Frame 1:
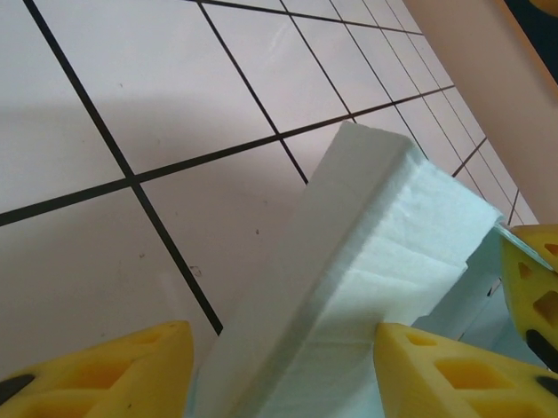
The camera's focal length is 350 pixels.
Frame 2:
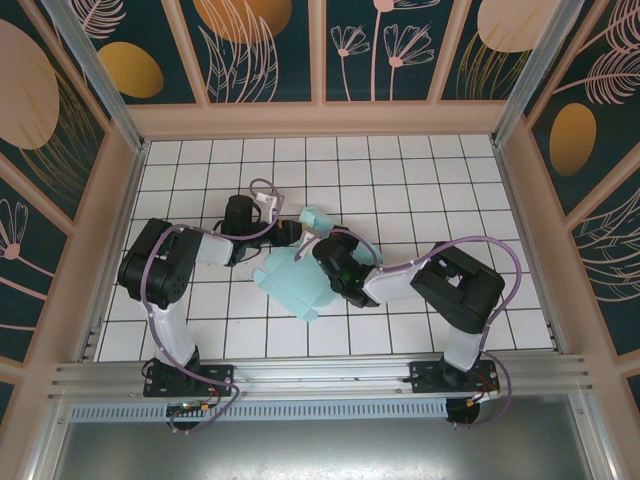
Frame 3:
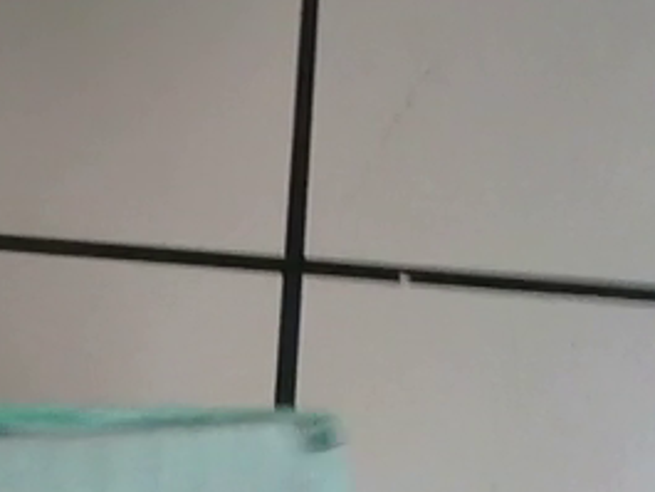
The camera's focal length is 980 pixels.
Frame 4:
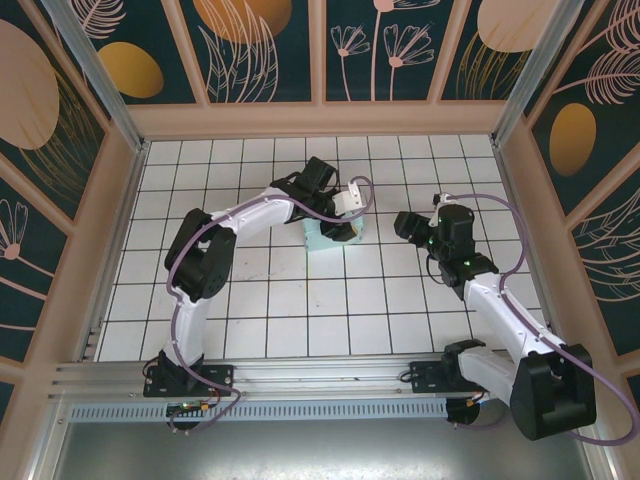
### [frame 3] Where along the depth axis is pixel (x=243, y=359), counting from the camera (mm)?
The depth of pixel (x=243, y=359) is 189 millimeters.

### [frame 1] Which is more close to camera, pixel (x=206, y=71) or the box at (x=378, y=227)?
In the depth comparison of pixel (x=206, y=71) and the box at (x=378, y=227), the closer one is the box at (x=378, y=227).

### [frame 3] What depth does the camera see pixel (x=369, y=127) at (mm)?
Seen from the camera, pixel (x=369, y=127) lies at a depth of 212 millimeters.

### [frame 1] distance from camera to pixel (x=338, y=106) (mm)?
The image puts pixel (x=338, y=106) at a depth of 280 millimeters.

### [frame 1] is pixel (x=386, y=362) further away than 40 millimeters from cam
yes

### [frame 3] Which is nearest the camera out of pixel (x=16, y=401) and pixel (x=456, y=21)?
Of pixel (x=16, y=401) and pixel (x=456, y=21), the lower depth value goes to pixel (x=16, y=401).

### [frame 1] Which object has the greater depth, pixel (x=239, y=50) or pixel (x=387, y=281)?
Comparing how far pixel (x=239, y=50) and pixel (x=387, y=281) are from the camera, the farther is pixel (x=239, y=50).

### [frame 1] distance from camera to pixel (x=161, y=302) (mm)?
Judging by eye, pixel (x=161, y=302) is 128 millimeters from the camera.

